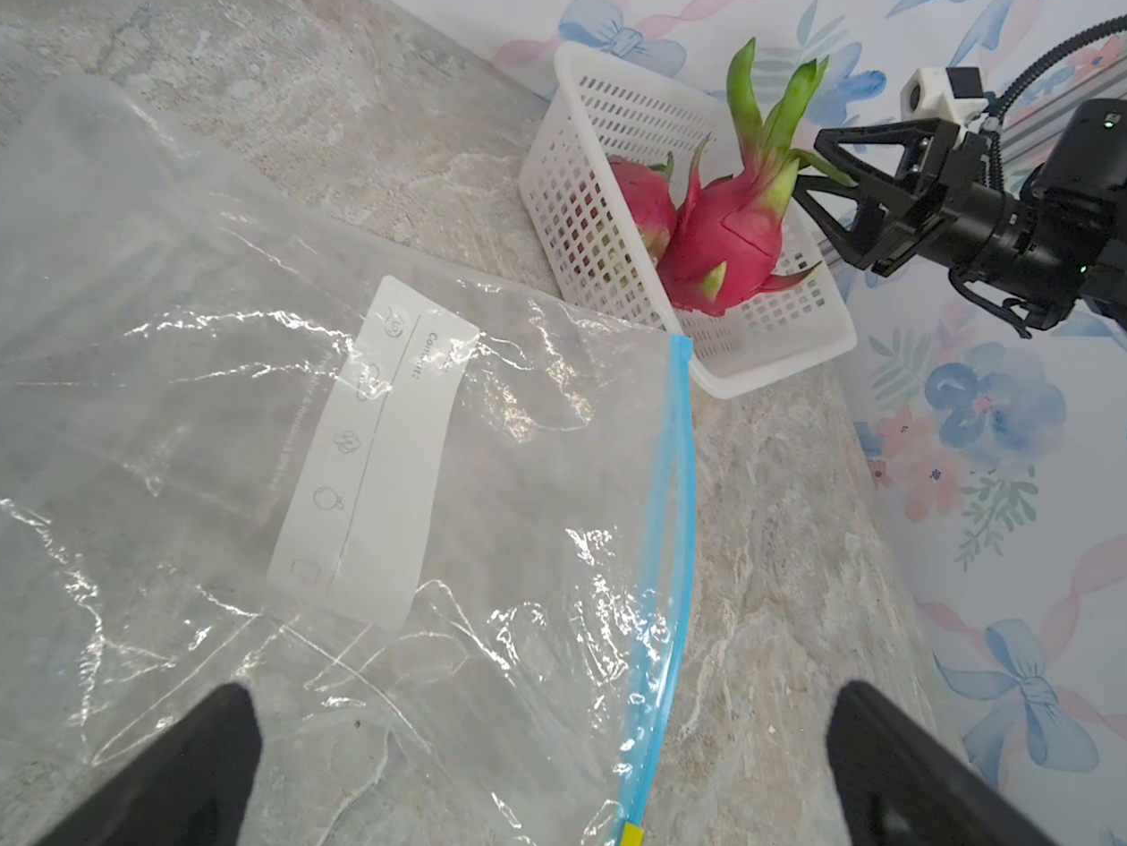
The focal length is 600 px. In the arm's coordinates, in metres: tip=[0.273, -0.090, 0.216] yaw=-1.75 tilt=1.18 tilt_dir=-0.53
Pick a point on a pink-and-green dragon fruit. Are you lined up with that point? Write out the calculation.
Pink-and-green dragon fruit: pixel (717, 262)
Spot straight below the gripper: (200, 753)
Error right in the image ≈ 0.248 m
Error up in the image ≈ 0.299 m
Image right, in the arm's axes = (cos(yaw), sin(yaw)) = (cos(-1.75), sin(-1.75)) = (-0.178, -0.984)
Image up, in the arm's axes = (-sin(yaw), cos(yaw)) = (0.984, -0.178)
Move = error right * image right + error up * image up = 0.248 * (-0.178, -0.984) + 0.299 * (0.984, -0.178) = (0.250, -0.297) m
New position = tip + move = (0.273, -0.090) + (0.250, -0.297) = (0.523, -0.387) m
Distance to move = sqrt(0.250^2 + (-0.297)^2) = 0.388 m
Lined up (within 0.02 m)? 0.388 >= 0.02, so no
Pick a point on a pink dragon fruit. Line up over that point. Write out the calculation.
Pink dragon fruit: pixel (646, 192)
Spot straight below the gripper: (200, 753)
Error right in the image ≈ 0.189 m
Error up in the image ≈ 0.341 m
Image right, in the arm's axes = (cos(yaw), sin(yaw)) = (cos(-1.75), sin(-1.75)) = (-0.178, -0.984)
Image up, in the arm's axes = (-sin(yaw), cos(yaw)) = (0.984, -0.178)
Move = error right * image right + error up * image up = 0.189 * (-0.178, -0.984) + 0.341 * (0.984, -0.178) = (0.302, -0.247) m
New position = tip + move = (0.273, -0.090) + (0.302, -0.247) = (0.575, -0.337) m
Distance to move = sqrt(0.302^2 + (-0.247)^2) = 0.390 m
Lined up to begin with (within 0.02 m)? 0.390 >= 0.02, so no
